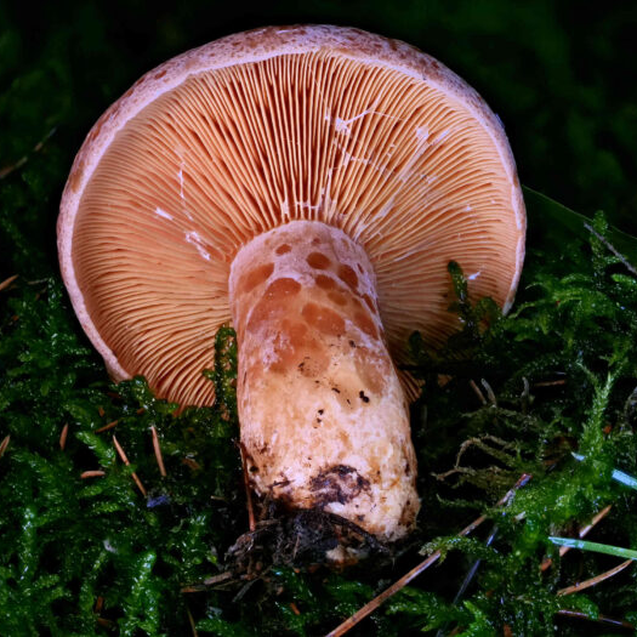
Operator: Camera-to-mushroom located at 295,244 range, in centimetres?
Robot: 18.7
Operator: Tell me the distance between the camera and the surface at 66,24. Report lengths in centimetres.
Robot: 22.8
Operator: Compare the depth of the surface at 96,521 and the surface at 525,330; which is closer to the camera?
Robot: surface at 96,521
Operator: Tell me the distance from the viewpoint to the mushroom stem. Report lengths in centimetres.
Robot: 16.9
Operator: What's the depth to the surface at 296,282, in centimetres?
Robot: 18.0
